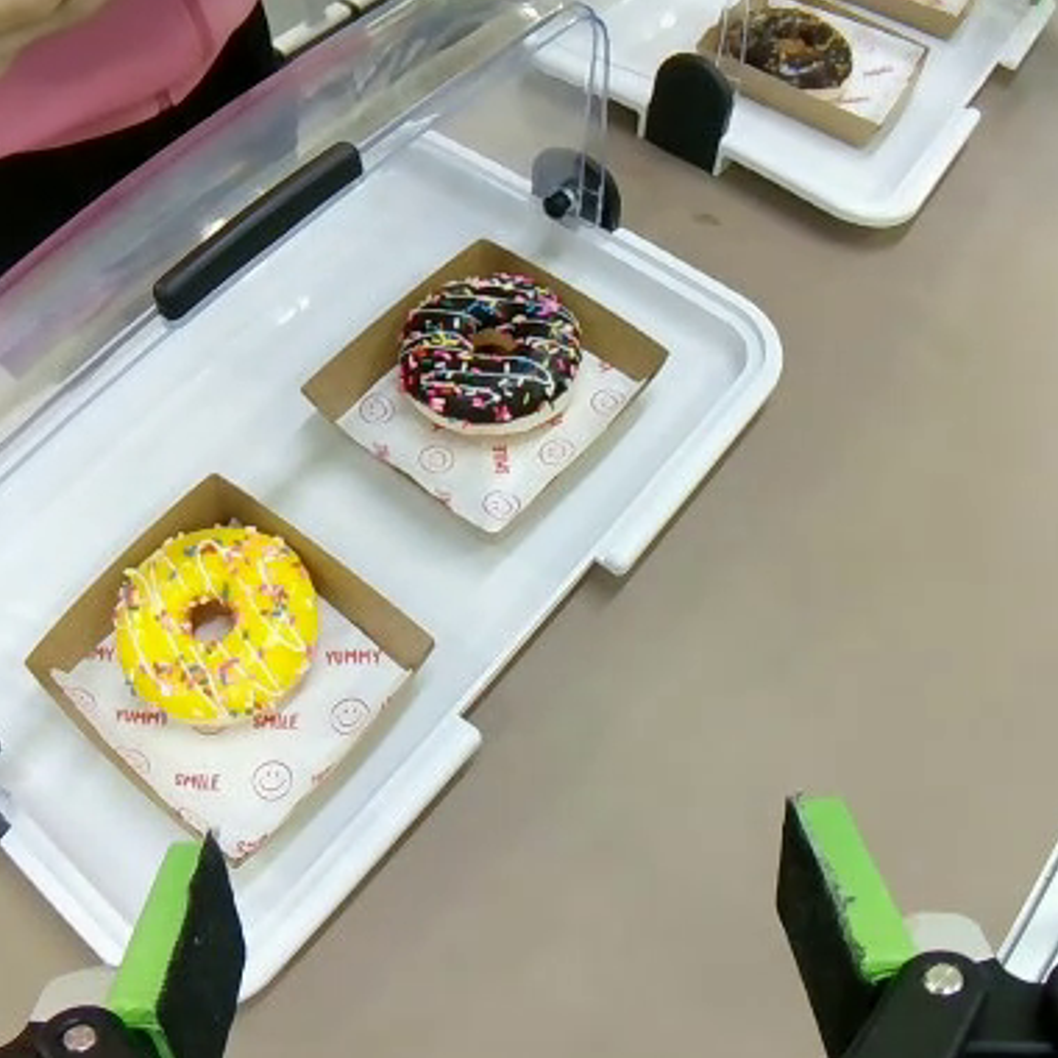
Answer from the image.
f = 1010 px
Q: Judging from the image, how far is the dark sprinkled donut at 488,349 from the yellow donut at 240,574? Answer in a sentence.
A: A string stretched from the dark sprinkled donut at 488,349 to the yellow donut at 240,574 would measure 0.166m.
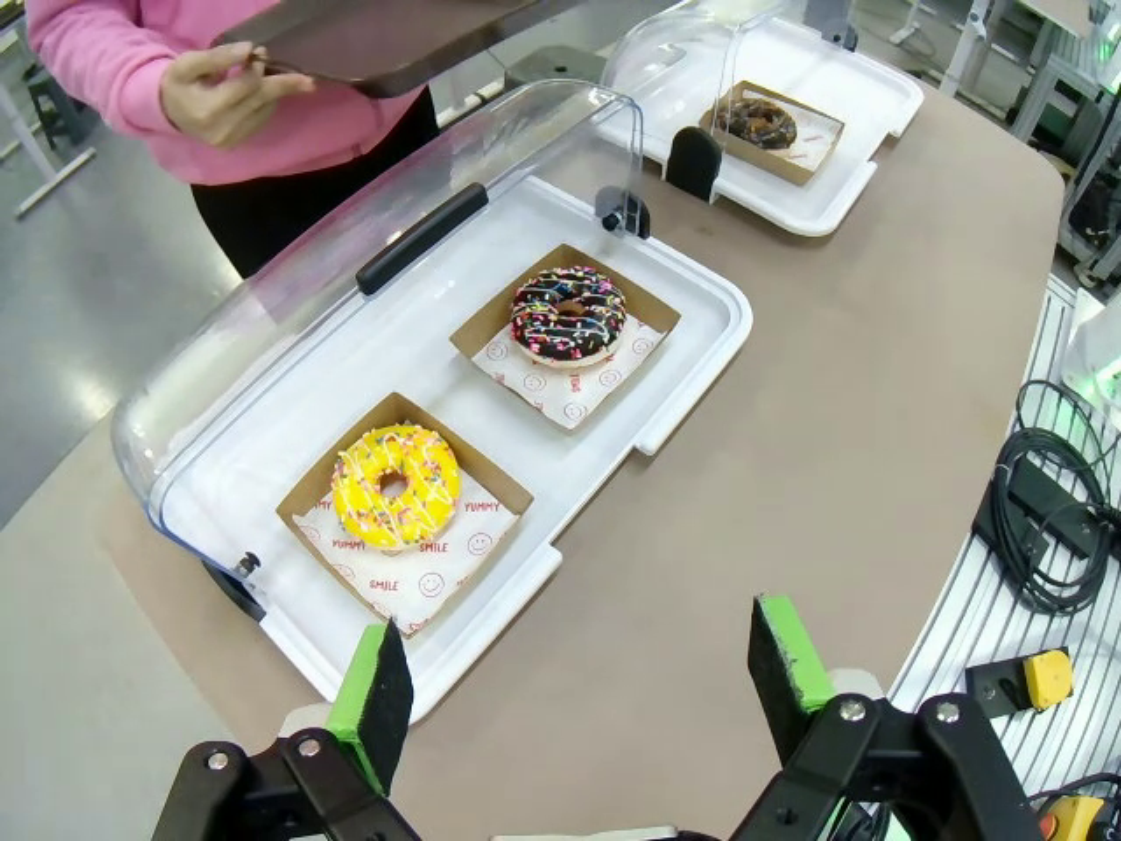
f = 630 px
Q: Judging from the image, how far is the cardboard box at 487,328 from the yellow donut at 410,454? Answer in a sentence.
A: A string stretched from the cardboard box at 487,328 to the yellow donut at 410,454 would measure 0.133m.
